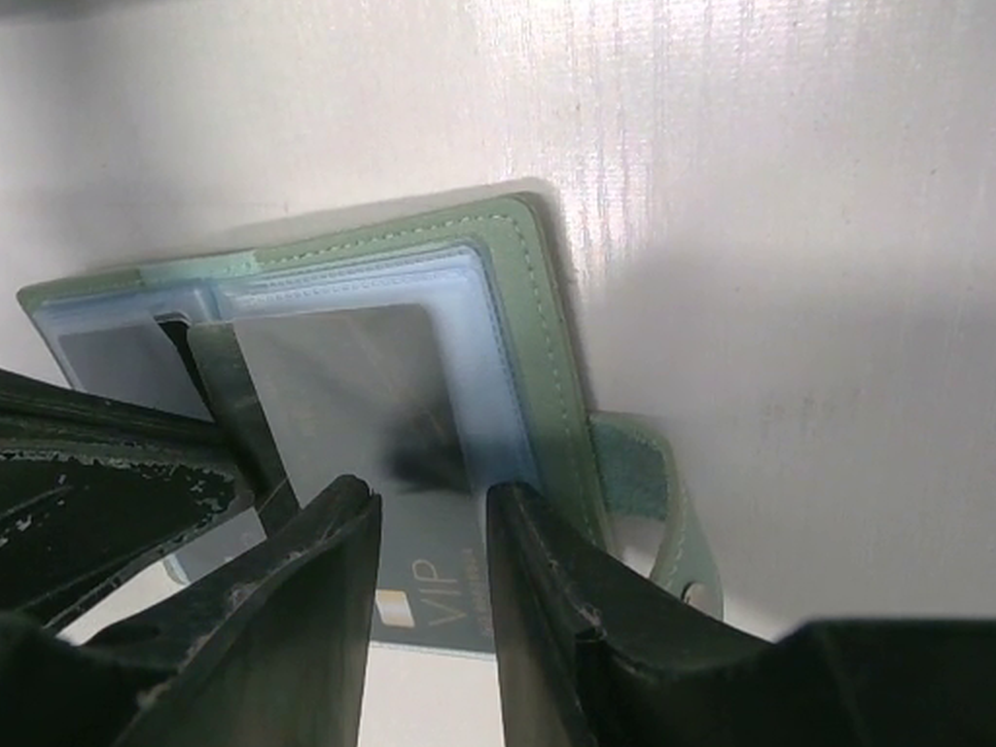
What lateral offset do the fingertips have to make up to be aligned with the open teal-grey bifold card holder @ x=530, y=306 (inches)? right by 0.6 inches
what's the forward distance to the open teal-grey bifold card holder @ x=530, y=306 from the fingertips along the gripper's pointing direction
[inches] approximately 0.6 inches
